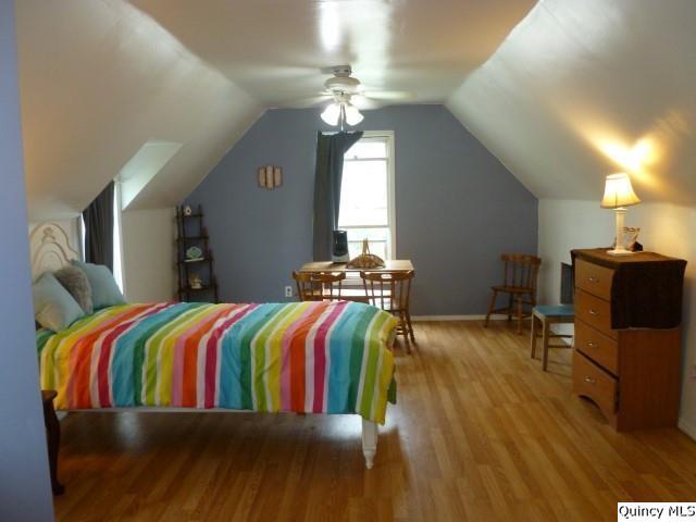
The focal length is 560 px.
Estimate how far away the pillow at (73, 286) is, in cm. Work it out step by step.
Edge pixels: (57, 269), (92, 312)
Real size ≈ 34.7 cm
Apparent size = √((92 - 57)² + (312 - 269)²) = 55 px
Distance = focal length · real size / apparent size = 560 · 34.7 / 55 = 353.3 cm
